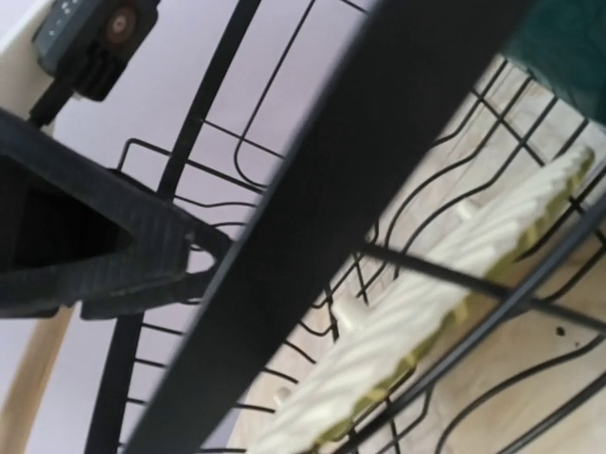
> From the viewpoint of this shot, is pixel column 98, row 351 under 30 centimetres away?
Nope.
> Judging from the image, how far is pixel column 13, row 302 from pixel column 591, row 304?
~200 millimetres.
